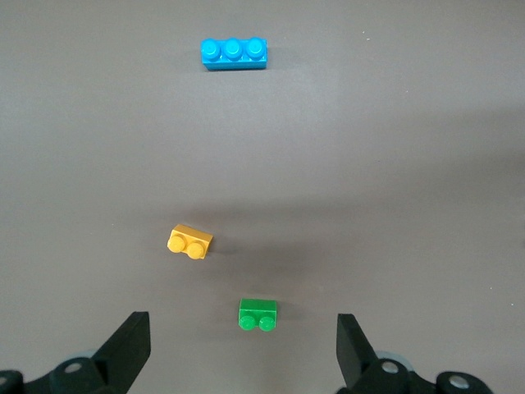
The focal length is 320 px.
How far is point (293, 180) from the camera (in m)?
0.527
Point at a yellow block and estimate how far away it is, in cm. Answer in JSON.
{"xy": [189, 242], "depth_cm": 50.1}
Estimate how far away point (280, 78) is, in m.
0.497
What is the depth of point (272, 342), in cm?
58.2
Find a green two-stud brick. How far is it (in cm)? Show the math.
Pixel: (257, 314)
Endpoints: (239, 314), (276, 315)
Apparent span = √((276 - 239)² + (315 - 314)²) = 37 px
True span ≈ 6.3 cm
Depth = focal length × true span / apparent span = 320 × 6.3 / 37 = 54.5 cm
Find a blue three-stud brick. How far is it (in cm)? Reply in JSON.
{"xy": [234, 54], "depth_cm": 44.7}
